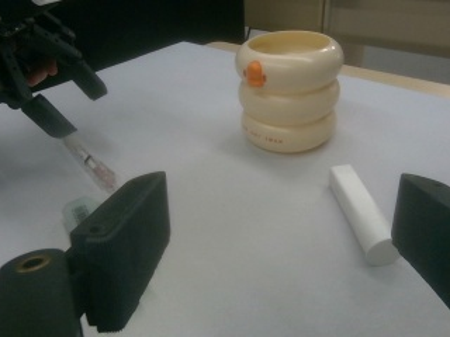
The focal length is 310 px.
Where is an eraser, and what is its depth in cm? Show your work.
Location: (371, 228)
Edge pixels: (349, 221), (377, 208)
Span in the image = sqrt((377 - 349)^2 + (221 - 208)^2) = 31 px
Actual span: about 2.2 cm
Depth = focal length * actual span / span in the image = 310 * 2.2 / 31 = 22.0 cm
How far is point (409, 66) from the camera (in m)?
1.646
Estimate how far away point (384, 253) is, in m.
0.197
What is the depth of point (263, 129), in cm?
30.0
